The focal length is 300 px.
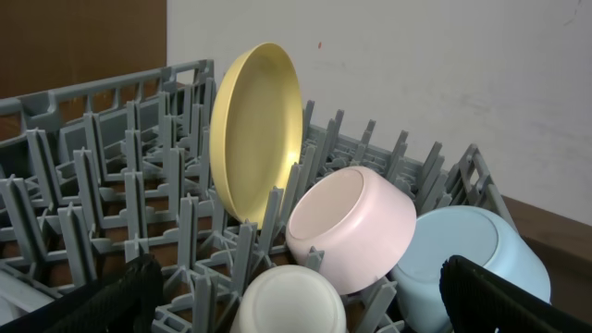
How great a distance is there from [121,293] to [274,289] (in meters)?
0.094

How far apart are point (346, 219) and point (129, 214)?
18.4 cm

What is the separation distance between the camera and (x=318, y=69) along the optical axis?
58.7cm

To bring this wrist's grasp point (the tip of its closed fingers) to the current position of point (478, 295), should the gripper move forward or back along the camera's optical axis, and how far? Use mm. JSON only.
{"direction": "back", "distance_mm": 19}

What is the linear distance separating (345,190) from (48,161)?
10.84 inches

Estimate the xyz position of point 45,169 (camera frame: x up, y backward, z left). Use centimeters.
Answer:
(-0.3, -27.7, 23.5)

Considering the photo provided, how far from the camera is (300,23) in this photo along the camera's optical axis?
0.566m

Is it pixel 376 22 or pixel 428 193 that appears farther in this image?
pixel 376 22

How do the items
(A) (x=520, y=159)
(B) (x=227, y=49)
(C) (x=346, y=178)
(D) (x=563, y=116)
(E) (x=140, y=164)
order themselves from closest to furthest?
1. (C) (x=346, y=178)
2. (E) (x=140, y=164)
3. (D) (x=563, y=116)
4. (A) (x=520, y=159)
5. (B) (x=227, y=49)

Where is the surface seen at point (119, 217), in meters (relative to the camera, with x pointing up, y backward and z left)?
(-0.051, -0.296, 0.177)

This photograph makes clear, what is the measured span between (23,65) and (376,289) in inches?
22.27

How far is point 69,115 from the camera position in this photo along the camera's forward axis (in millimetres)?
350

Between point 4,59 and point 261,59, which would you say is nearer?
point 261,59

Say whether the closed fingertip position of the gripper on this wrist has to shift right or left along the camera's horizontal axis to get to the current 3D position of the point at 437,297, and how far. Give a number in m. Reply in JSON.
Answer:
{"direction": "right", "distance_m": 0.100}

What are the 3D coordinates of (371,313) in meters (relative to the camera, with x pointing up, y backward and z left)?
(-0.103, -0.211, -0.052)

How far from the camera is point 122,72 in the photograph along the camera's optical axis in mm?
597

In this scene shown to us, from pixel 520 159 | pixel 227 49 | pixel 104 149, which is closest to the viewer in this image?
pixel 104 149

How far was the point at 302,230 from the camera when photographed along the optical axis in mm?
253

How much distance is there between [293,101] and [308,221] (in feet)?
0.561

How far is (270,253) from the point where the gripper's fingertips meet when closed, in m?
0.223

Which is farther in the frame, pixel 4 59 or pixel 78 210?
pixel 4 59

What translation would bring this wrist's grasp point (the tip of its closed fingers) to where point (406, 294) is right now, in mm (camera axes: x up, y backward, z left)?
(-65, -136, -85)

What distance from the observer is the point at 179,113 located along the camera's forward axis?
517mm

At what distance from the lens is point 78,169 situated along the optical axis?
0.257m

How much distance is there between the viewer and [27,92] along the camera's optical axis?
0.455 metres

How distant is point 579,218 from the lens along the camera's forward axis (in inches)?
21.01

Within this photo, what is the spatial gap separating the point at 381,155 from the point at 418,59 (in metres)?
0.179
